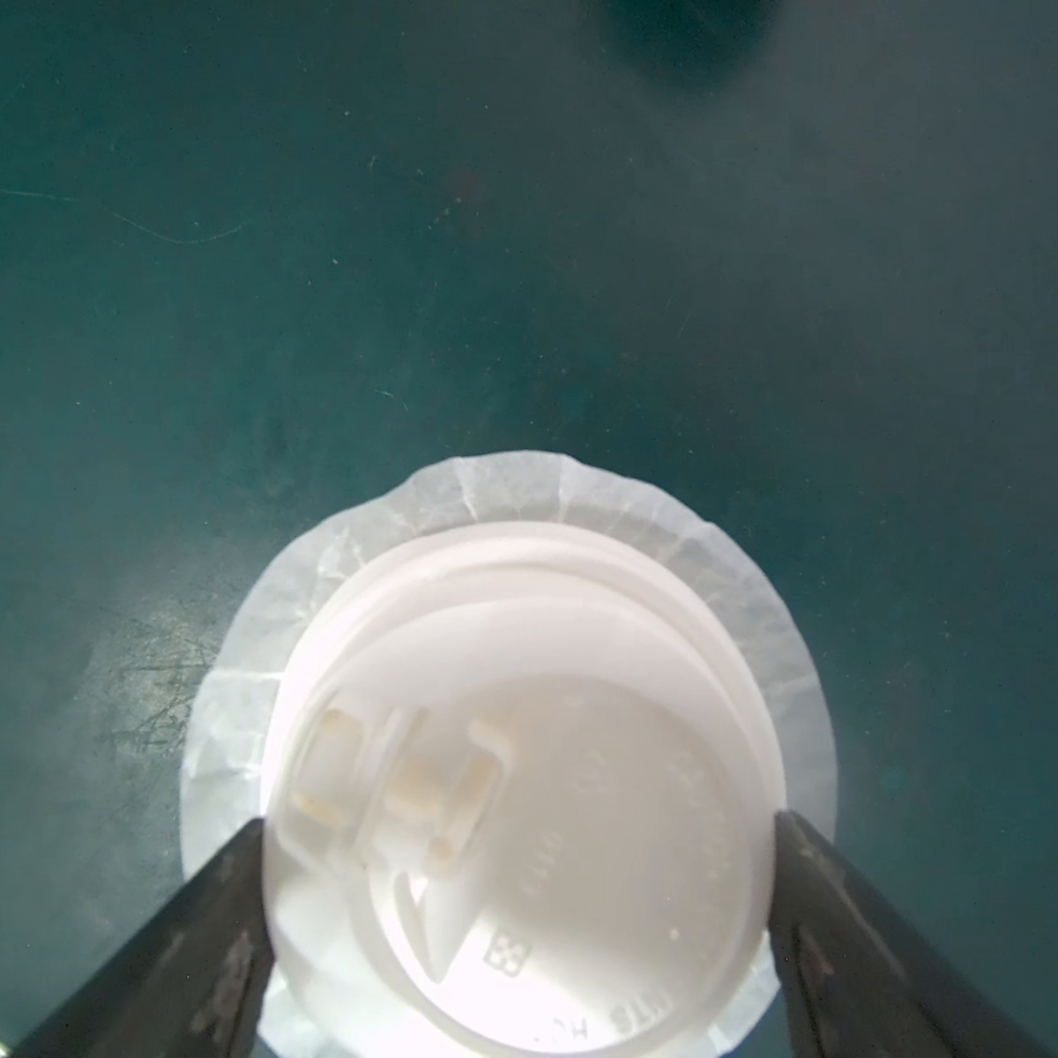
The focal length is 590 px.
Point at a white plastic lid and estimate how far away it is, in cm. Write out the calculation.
Position in the image: (555, 883)
Opposite edges: (260, 792), (784, 786)
Span in the image = √((784 − 260)² + (792 − 786)²) = 524 px
True span ≈ 8.3 cm
Distance = focal length × true span / span in the image = 590 × 8.3 / 524 = 9.3 cm
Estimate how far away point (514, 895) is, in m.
0.087
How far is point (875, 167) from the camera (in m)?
0.302
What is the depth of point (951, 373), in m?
0.306
